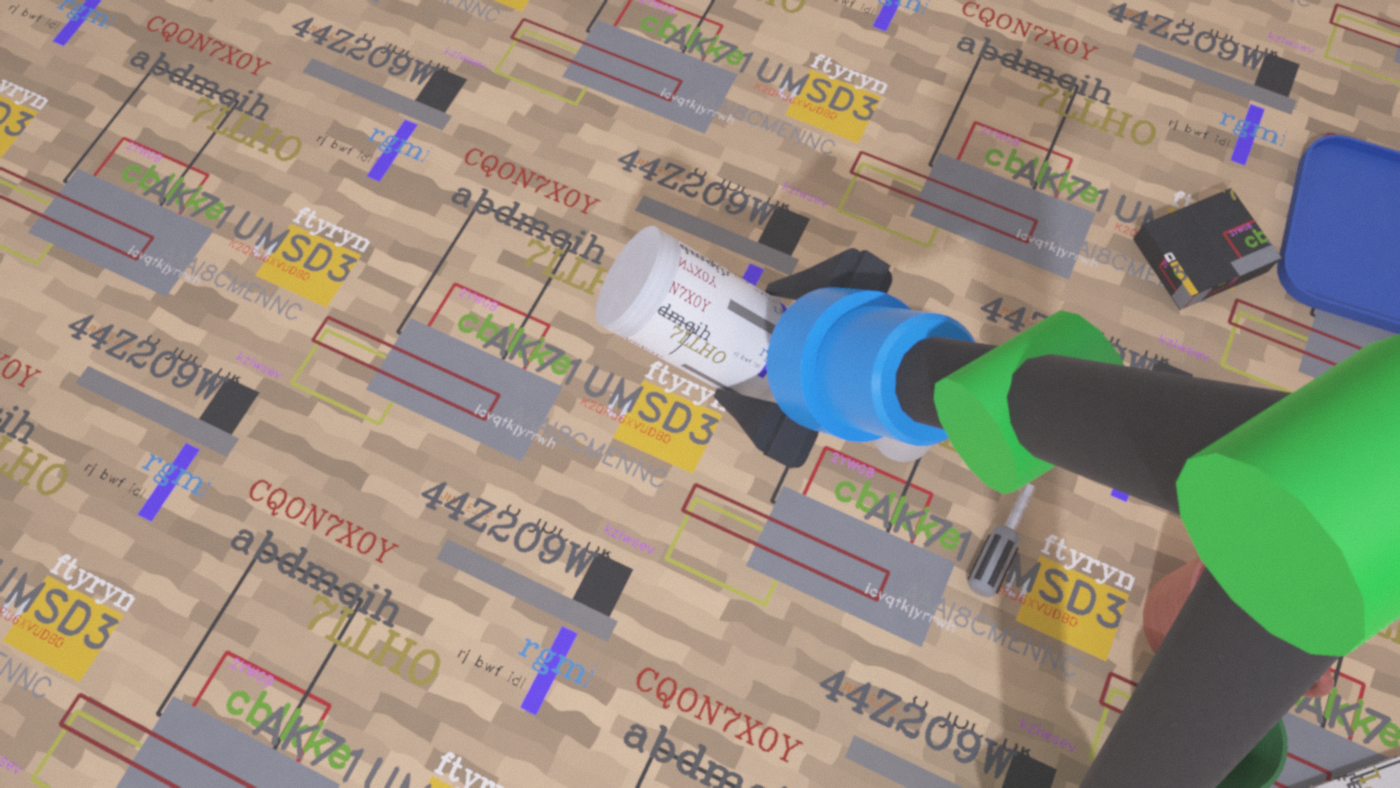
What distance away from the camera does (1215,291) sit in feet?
3.109

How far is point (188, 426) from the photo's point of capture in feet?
3.014

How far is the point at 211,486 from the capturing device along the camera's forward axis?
90.0 cm

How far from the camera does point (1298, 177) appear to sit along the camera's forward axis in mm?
992

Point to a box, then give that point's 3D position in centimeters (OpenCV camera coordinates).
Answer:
[1206,248], at (41.5, -11.9, 94.5)

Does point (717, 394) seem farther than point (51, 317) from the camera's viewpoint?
No

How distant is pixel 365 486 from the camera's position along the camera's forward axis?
2.952ft

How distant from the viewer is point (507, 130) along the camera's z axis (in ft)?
3.350

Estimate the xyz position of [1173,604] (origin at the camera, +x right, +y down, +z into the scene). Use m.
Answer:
(0.330, 0.147, 0.803)

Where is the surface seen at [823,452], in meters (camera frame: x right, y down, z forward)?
(0.097, 0.046, 0.909)

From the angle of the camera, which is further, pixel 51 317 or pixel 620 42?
pixel 620 42

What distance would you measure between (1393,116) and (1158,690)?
859mm

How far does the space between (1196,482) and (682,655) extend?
0.609 meters

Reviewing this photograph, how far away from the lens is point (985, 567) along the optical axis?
2.796 feet

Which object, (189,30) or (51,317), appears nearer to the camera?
(51,317)

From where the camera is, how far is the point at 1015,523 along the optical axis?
87.0cm

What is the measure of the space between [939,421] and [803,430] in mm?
124

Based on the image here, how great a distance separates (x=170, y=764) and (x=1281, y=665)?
0.763 metres
